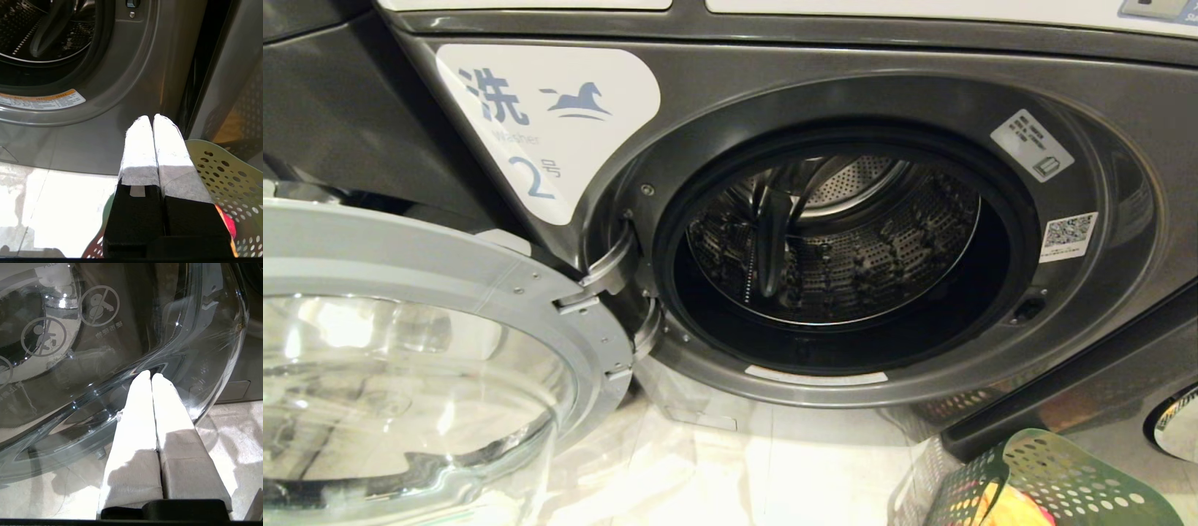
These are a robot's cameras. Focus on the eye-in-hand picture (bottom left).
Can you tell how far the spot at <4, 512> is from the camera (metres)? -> Roughly 0.764 m.
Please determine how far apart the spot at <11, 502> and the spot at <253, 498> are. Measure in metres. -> Roughly 0.748 m.
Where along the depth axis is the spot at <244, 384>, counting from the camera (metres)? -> Roughly 0.682 m.
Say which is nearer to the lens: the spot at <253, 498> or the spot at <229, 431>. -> The spot at <253, 498>.
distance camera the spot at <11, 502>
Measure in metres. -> Roughly 0.776 m.
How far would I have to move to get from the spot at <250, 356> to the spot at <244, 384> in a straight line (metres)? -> Roughly 0.133 m.
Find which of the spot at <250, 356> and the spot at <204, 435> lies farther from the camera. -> The spot at <204, 435>.
